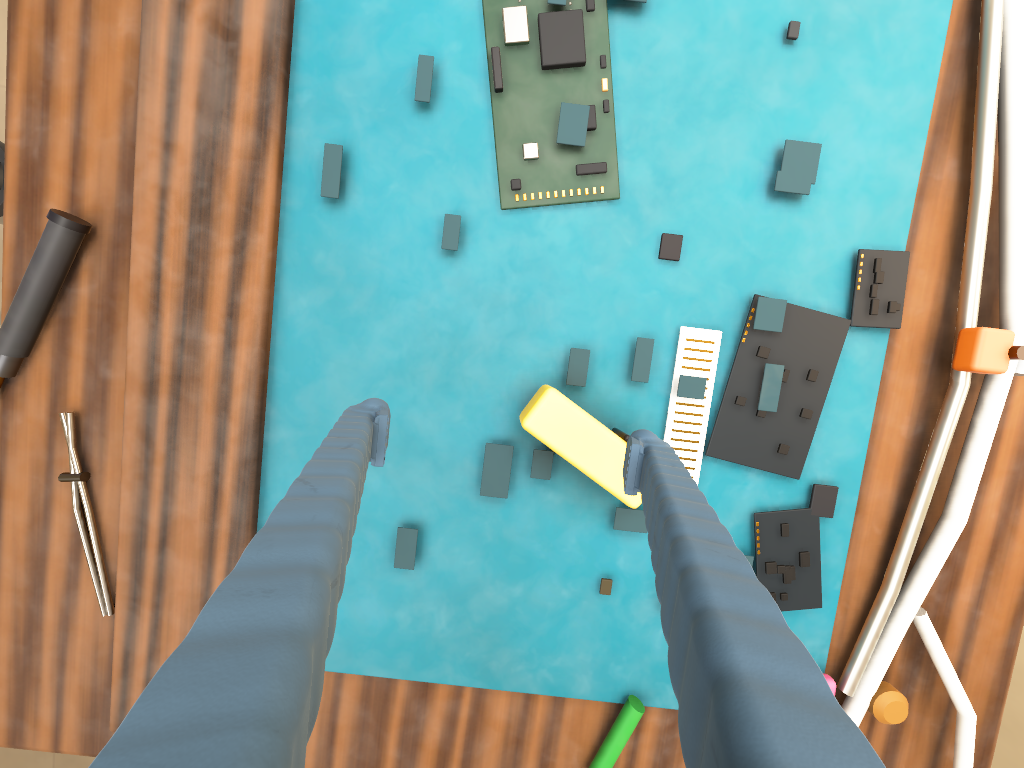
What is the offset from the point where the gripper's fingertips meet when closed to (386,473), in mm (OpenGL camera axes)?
(-151, -63, -147)

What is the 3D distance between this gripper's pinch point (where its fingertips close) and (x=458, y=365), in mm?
166

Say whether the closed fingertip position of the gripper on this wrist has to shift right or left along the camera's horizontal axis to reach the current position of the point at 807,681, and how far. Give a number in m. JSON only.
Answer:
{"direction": "right", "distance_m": 0.059}

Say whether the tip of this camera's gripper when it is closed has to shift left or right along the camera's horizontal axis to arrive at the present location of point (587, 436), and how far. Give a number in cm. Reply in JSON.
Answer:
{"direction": "right", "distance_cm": 8.4}

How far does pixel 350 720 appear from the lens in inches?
18.72

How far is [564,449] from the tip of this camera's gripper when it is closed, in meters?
0.105

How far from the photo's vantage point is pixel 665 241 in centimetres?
42.3

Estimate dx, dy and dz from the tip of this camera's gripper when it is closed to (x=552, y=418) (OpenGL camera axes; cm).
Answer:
(4.6, 1.1, -8.2)

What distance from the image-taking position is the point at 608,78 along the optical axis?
410 mm

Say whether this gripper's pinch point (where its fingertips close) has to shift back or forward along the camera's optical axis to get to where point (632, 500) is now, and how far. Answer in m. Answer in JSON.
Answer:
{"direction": "forward", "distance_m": 0.089}

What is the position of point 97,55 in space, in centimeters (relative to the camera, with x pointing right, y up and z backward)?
(-47.8, 37.9, -41.7)

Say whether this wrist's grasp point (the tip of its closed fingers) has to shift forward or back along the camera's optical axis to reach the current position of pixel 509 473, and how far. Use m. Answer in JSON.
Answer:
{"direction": "forward", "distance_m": 0.134}

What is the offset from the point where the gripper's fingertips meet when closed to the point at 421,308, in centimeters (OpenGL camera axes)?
(-10.5, 13.8, -13.3)

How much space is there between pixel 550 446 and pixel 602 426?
60mm

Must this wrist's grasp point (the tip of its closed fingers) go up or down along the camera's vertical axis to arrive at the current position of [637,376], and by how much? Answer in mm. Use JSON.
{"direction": "up", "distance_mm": 57}

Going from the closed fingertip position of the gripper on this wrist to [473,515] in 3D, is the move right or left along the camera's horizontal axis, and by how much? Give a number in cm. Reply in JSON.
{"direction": "left", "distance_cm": 4.4}

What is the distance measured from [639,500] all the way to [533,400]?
0.157 m

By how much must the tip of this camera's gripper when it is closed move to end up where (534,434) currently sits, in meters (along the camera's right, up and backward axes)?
(0.027, -0.006, -0.085)

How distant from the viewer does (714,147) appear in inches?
16.53

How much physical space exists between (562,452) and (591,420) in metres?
0.046
